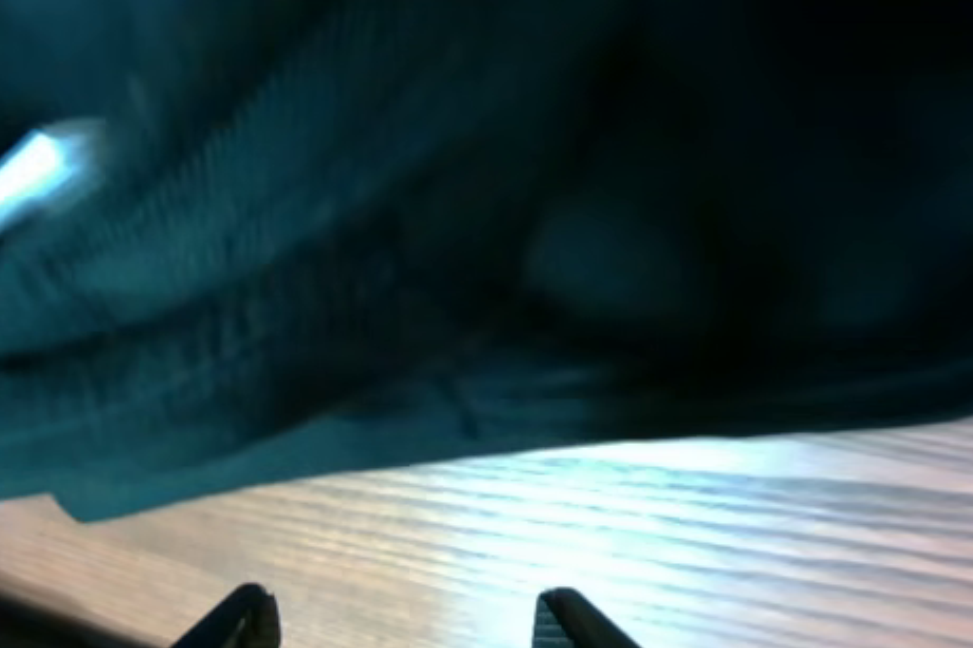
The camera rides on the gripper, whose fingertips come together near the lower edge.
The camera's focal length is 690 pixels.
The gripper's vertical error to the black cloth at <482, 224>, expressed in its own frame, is 4.1 cm up.
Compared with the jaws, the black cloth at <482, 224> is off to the right.
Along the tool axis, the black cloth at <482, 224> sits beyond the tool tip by 6.5 cm.
